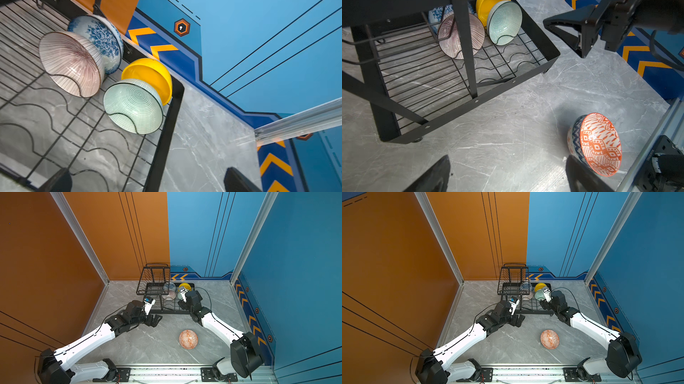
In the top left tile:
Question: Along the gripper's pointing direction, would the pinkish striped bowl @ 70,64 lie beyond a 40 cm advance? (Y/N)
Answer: N.

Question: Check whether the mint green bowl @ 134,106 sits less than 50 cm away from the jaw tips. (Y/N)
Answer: Y.

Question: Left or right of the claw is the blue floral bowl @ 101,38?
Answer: left

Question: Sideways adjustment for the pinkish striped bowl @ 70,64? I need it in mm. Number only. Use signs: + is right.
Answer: -152

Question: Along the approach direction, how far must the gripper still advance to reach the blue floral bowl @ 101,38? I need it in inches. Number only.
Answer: 11.3

